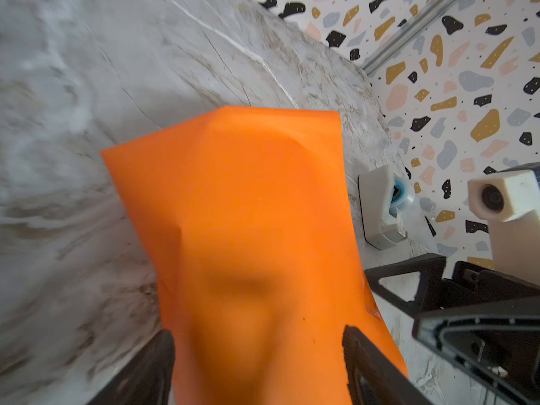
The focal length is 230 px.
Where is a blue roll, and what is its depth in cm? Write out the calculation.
Position in the image: (404, 195)
Opposite edges: (401, 210), (405, 179)
Size in pixels = √((405 − 401)² + (210 − 179)²) = 31 px
Actual size ≈ 4.4 cm
Distance = focal length × actual size ÷ size in pixels = 230 × 4.4 ÷ 31 = 32.6 cm
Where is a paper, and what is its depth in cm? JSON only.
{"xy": [238, 211], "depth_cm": 12.0}
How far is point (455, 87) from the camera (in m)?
0.52
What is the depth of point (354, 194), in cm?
36.1
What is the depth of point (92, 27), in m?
0.19
